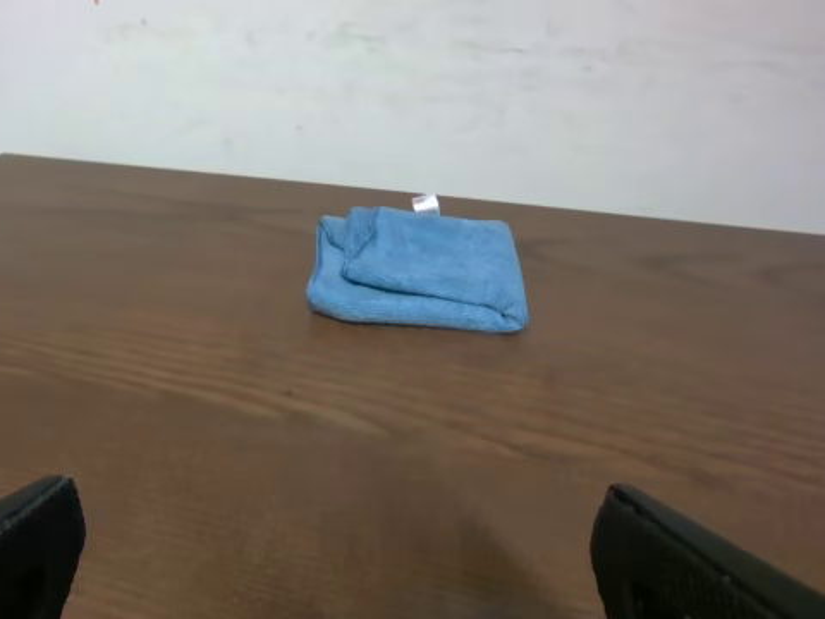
In this image, the blue cloth at [411, 269] sits on the gripper's right.
The blue cloth at [411, 269] lies ahead of the gripper tips, along the gripper axis, by 318 millimeters.
